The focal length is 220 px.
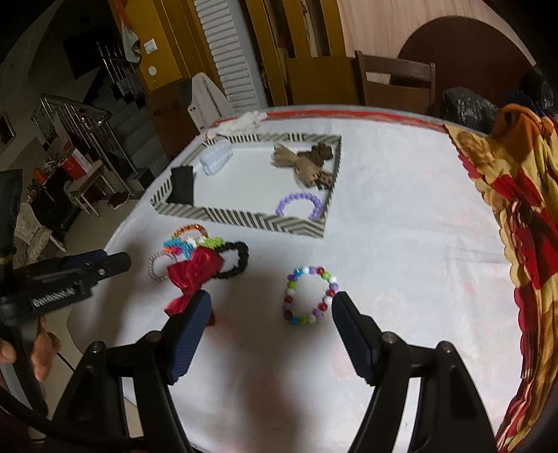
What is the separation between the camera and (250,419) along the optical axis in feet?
0.527

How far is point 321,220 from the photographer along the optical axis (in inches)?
9.74

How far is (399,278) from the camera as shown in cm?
21.9

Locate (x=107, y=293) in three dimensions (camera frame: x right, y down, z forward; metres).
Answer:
(-0.298, 0.101, 0.299)

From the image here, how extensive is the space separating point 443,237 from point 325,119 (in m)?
0.427

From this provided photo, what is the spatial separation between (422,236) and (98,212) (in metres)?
3.079

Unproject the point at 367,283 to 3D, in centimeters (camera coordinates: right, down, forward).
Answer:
(11.4, 5.2, 22.7)

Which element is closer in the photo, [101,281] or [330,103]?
[101,281]

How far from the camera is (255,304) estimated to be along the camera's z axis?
0.796ft

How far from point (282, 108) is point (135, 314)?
2.232 ft

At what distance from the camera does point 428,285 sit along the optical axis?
0.664 feet

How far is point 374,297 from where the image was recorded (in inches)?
8.45

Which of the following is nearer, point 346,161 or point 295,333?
point 295,333

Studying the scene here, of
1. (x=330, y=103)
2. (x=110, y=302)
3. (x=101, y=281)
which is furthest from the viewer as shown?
(x=330, y=103)

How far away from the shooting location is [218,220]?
32.6cm

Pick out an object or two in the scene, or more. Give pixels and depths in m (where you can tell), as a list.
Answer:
- multicoloured round-bead bracelet (310, 295)
- white tablecloth (400, 244): 0.245 m

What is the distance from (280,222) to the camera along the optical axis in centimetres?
27.6

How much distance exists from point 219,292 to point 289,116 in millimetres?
527
